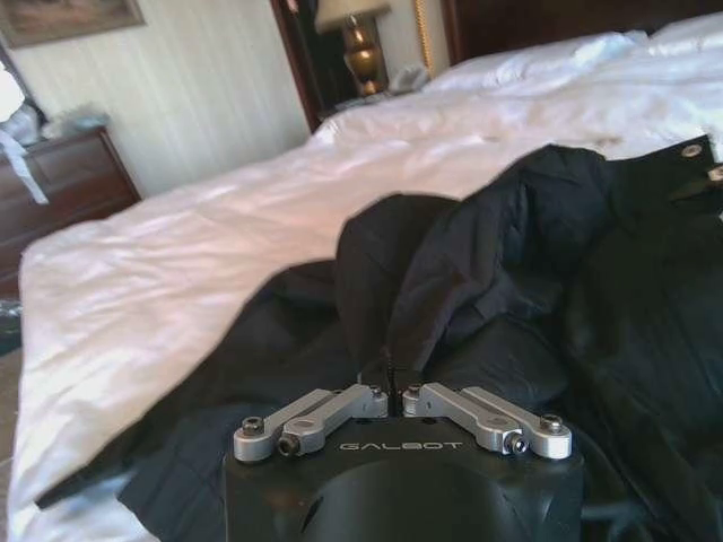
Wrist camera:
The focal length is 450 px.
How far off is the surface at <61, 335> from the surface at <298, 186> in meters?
0.65
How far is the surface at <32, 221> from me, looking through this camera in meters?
2.51
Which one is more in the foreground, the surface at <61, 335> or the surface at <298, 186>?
surface at <61, 335>
